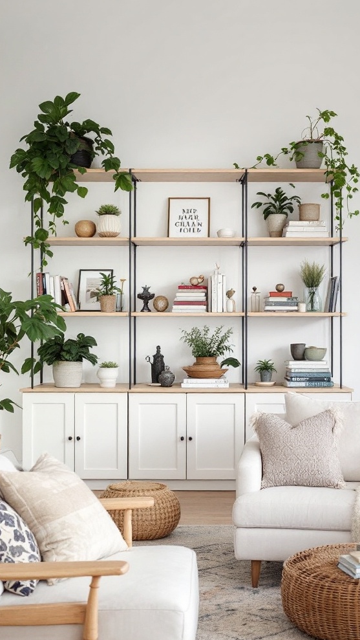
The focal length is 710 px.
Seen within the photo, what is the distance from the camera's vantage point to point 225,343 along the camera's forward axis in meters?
5.38

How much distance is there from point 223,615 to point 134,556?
23.7 inches

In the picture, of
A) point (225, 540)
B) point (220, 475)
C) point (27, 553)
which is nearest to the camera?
point (27, 553)

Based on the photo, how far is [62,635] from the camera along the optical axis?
2.03 m

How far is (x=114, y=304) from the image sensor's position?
515 centimetres

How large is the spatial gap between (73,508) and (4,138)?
378cm

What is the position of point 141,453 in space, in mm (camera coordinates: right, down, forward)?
(-272, 934, 4941)

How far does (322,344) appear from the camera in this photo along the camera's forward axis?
537 cm

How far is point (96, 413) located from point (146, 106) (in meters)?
2.35

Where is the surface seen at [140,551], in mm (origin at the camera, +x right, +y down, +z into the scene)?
(-144, 845, 2572)

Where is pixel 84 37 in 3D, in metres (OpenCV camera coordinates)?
(-0.73, -2.16, 5.41)

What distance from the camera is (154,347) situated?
5421mm

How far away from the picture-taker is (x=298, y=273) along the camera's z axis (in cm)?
539

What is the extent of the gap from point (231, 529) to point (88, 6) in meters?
3.96

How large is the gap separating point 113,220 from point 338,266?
174 cm

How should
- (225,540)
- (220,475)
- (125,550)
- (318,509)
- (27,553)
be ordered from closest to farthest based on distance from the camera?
(27,553)
(125,550)
(318,509)
(225,540)
(220,475)

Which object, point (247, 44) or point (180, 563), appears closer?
point (180, 563)

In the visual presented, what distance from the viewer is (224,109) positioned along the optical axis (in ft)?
17.6

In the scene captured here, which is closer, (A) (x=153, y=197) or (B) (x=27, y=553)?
(B) (x=27, y=553)

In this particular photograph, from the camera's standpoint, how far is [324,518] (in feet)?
10.3

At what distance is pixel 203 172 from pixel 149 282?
94cm

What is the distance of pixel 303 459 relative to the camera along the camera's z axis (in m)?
3.38
